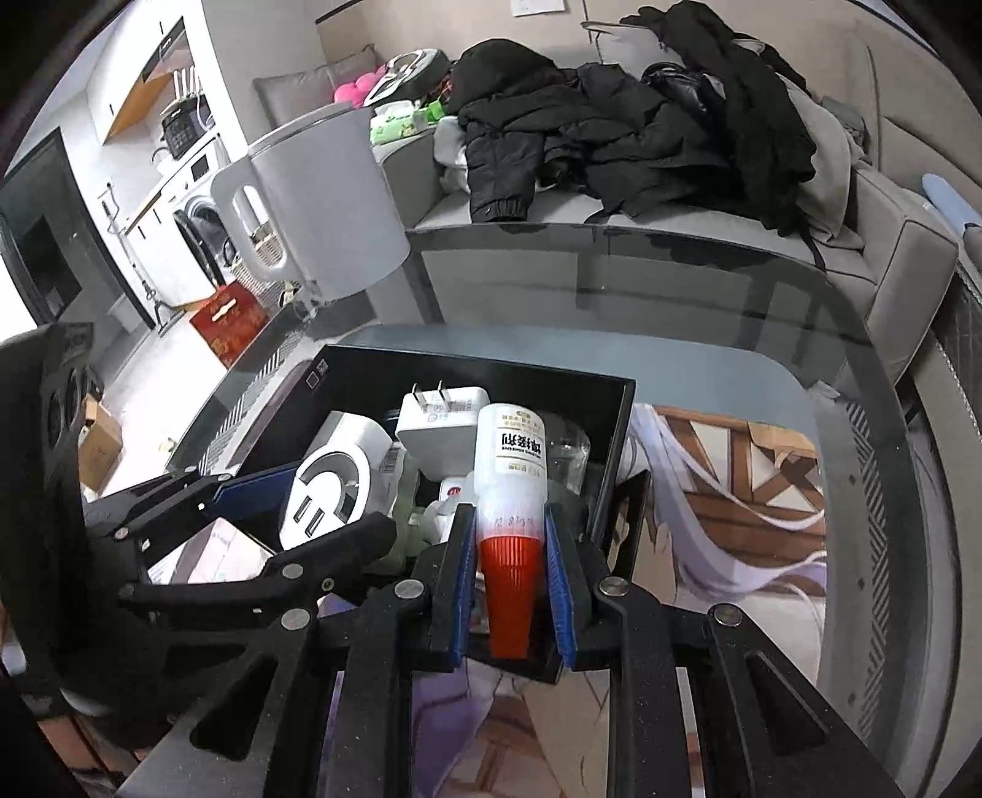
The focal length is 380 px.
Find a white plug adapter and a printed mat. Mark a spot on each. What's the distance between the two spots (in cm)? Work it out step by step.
White plug adapter: pixel (439, 423), depth ≈ 17.2 cm
Printed mat: pixel (736, 491), depth ≈ 18.2 cm
Difference in the image plane ≈ 16.5 cm
Depth difference = 18.2 − 17.2 = 1.0 cm
Straight-line distance = √(difference in the image plane² + depth difference²) = √(16.5² + 1.0²) = 16.5 cm
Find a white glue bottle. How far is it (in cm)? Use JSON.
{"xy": [509, 466], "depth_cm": 12.1}
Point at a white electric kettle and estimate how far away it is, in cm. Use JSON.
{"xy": [324, 208], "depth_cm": 31.6}
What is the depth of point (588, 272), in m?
0.372
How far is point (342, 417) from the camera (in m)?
0.200
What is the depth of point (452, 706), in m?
0.142
